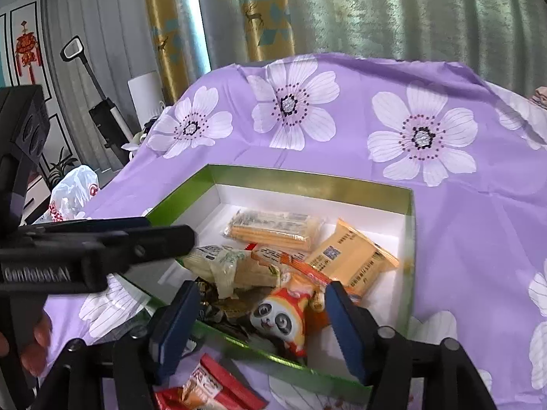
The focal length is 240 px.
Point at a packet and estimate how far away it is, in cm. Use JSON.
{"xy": [290, 230], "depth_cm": 26.2}
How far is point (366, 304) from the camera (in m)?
0.200
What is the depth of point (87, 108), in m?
1.363
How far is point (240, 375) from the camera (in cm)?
16.9
